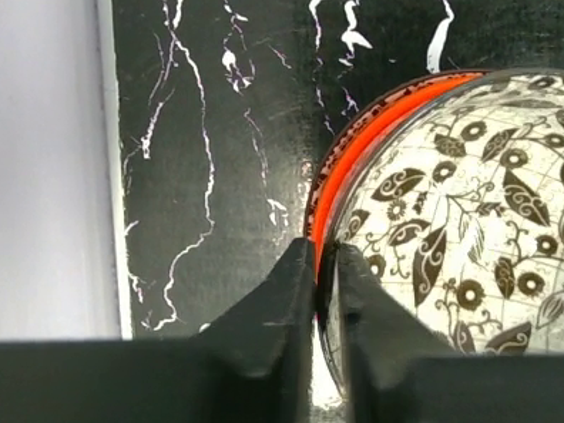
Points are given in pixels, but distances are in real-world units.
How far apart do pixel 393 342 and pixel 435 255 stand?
122 millimetres

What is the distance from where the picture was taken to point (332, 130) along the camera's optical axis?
25.0 centimetres

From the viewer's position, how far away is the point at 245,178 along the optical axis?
0.855 ft

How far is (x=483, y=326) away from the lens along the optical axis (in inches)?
7.31

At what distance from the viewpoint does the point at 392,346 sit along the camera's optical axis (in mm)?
78

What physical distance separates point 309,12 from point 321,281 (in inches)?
5.91

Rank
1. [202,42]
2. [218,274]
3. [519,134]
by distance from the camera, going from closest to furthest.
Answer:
1. [519,134]
2. [202,42]
3. [218,274]

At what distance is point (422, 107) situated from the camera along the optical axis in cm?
15.0

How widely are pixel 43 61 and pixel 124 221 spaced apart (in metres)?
0.080

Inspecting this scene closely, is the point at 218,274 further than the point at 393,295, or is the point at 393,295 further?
the point at 218,274

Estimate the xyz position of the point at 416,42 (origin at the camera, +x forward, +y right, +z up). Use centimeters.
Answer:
(23.7, 5.9, 7.5)

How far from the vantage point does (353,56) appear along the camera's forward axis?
0.242 meters

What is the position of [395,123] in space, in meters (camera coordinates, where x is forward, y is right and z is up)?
(0.157, 0.033, 0.025)

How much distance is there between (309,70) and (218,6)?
0.050m

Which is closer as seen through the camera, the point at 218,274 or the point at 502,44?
the point at 502,44

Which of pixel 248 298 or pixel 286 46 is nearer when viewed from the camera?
pixel 248 298

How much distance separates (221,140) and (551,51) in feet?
0.502

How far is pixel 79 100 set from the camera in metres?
0.263

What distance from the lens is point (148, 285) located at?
0.278 metres

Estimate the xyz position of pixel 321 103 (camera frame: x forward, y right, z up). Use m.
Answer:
(0.248, 0.018, 0.049)

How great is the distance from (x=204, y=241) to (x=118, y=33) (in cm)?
10.3

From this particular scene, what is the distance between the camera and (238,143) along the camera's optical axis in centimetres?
25.8

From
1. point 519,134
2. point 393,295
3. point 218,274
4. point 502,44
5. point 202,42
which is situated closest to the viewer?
point 393,295
